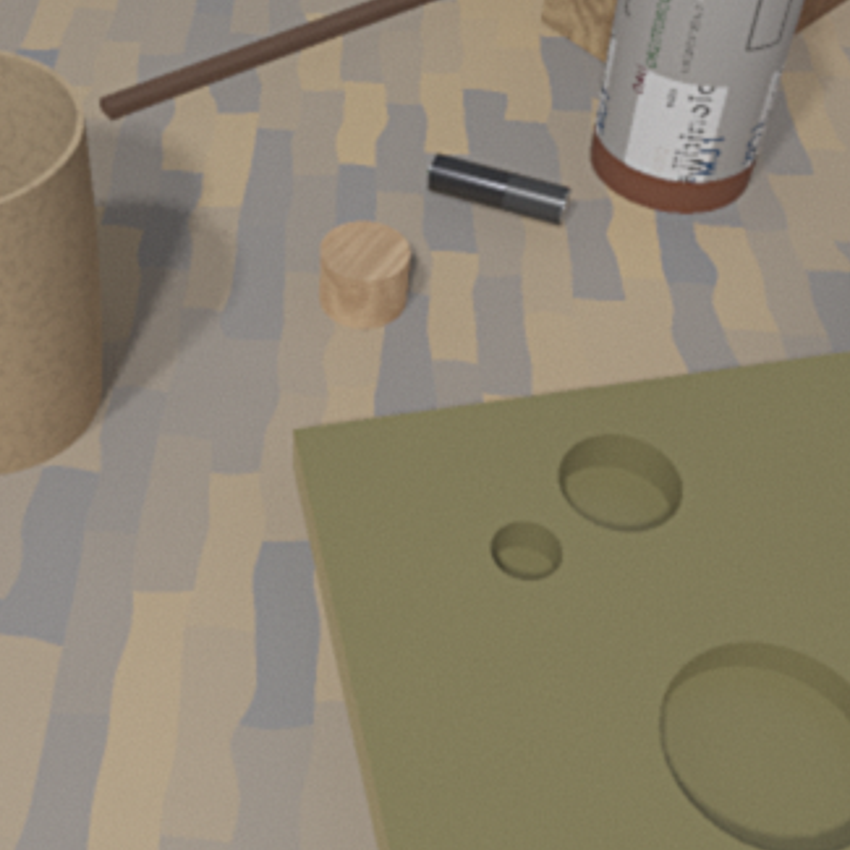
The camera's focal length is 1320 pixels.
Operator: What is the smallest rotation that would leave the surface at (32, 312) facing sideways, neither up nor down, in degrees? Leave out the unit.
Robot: 3
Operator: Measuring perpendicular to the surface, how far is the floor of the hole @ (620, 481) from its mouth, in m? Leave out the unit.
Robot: 0.014
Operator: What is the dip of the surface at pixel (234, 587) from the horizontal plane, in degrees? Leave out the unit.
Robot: 0
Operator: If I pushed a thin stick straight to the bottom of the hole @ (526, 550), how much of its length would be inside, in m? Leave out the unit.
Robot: 0.012
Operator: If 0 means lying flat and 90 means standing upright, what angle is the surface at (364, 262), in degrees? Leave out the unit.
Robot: 0
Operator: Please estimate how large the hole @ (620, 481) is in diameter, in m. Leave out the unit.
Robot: 0.034
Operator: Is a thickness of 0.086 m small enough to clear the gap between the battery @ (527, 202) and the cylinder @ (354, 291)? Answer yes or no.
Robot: no
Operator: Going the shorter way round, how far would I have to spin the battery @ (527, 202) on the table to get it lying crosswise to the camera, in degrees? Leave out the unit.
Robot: 20
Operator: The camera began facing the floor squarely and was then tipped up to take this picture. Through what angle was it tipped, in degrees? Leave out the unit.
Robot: 41
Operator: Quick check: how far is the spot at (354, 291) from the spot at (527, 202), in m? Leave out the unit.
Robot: 0.082
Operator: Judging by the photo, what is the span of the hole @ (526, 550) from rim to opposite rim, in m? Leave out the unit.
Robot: 0.019
